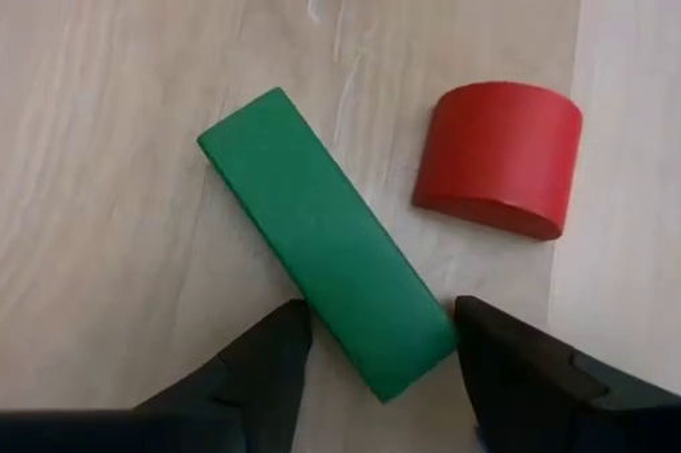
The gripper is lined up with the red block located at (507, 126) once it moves 2.8 centimetres right and 4.6 centimetres up.
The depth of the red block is 9.5 centimetres.
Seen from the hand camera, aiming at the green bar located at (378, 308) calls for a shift up.
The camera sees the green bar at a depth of 9.2 centimetres.
